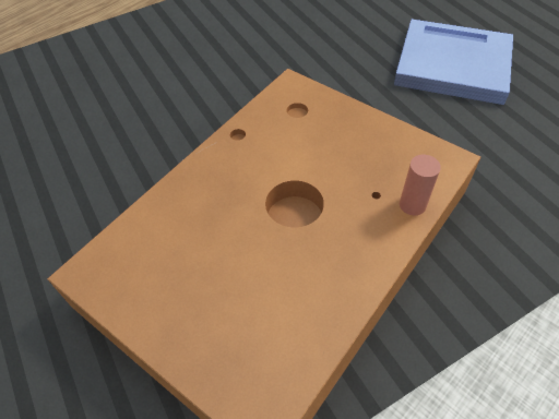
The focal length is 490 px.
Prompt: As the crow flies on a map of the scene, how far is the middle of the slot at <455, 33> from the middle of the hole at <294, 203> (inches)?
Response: 9.2 inches

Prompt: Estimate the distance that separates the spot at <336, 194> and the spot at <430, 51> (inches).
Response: 7.3 inches

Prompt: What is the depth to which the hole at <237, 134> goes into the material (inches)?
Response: 0.2 inches

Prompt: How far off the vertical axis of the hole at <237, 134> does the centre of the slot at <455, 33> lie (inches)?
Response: 8.6 inches

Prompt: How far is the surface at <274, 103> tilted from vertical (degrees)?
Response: 90 deg

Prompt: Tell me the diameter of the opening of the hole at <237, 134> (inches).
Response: 0.4 inches

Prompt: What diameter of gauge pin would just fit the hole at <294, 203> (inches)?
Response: 1.3 inches

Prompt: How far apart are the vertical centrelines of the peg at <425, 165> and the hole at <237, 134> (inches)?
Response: 4.6 inches

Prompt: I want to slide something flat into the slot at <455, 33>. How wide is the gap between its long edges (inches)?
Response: 0.4 inches

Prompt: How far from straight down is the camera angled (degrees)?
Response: 36 deg

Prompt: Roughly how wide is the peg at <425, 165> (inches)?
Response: 0.6 inches

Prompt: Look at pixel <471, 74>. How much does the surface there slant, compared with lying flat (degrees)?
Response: 0 deg

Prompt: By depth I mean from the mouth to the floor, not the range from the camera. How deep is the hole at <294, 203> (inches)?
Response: 0.6 inches

